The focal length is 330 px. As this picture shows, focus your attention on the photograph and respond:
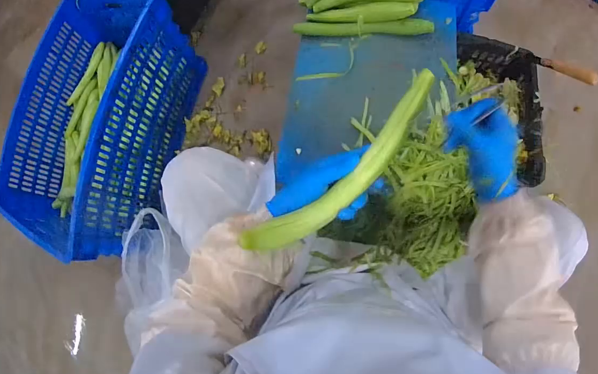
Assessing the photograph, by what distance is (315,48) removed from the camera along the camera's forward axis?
2.092 ft

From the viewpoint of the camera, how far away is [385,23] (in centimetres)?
59.3

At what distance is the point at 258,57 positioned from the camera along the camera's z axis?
3.385 feet

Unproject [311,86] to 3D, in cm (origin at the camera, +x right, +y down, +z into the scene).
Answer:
(2.0, -19.4, 62.7)

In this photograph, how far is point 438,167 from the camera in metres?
0.57

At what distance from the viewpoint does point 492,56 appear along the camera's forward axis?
2.289 feet

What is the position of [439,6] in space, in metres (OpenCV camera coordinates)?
(0.296, -0.407, 0.610)

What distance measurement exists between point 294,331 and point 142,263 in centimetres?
68.7

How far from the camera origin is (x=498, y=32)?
37.45 inches

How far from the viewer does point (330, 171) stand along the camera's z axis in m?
0.41

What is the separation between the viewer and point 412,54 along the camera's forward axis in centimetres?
60.9

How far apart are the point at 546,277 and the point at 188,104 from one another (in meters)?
1.05

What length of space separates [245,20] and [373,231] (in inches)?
32.49

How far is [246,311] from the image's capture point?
393 millimetres

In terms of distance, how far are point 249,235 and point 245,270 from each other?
66 mm

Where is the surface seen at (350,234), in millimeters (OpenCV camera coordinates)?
(134, 127, 868)
